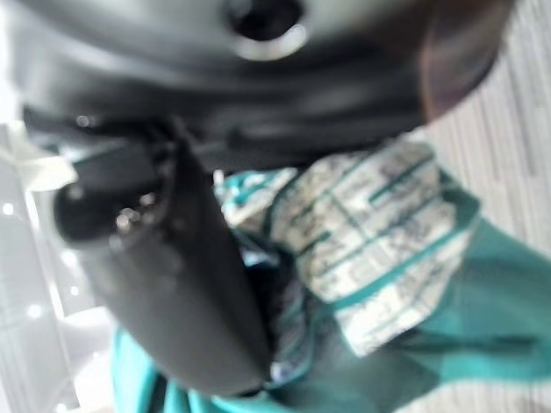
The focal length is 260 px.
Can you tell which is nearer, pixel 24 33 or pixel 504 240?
pixel 24 33

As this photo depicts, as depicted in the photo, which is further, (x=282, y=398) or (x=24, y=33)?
(x=282, y=398)

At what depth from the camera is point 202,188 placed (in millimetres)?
62

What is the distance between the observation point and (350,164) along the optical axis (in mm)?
75

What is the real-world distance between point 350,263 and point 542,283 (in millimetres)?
75

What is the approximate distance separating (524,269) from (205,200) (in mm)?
115

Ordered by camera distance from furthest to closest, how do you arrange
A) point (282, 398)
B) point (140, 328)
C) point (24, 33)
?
1. point (282, 398)
2. point (140, 328)
3. point (24, 33)

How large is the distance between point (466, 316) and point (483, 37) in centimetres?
9.4

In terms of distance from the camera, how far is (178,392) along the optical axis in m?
0.093

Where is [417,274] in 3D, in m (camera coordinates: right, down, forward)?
(0.042, 0.020, 0.079)

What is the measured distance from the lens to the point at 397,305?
7.9cm

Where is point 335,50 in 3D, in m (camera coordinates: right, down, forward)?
(0.011, -0.029, 0.051)

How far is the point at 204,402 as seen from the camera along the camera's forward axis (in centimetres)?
9.3

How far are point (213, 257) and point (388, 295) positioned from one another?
5.3 centimetres

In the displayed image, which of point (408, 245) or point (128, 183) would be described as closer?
point (128, 183)

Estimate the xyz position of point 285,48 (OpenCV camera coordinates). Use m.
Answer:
(0.002, -0.029, 0.050)

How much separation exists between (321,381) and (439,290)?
0.050m

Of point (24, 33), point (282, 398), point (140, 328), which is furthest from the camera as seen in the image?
point (282, 398)

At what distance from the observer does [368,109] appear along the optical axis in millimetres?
63

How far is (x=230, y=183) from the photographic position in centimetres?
10.7

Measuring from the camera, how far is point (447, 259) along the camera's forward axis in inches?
3.13

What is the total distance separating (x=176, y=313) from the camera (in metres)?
0.063

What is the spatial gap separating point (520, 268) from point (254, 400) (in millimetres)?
108
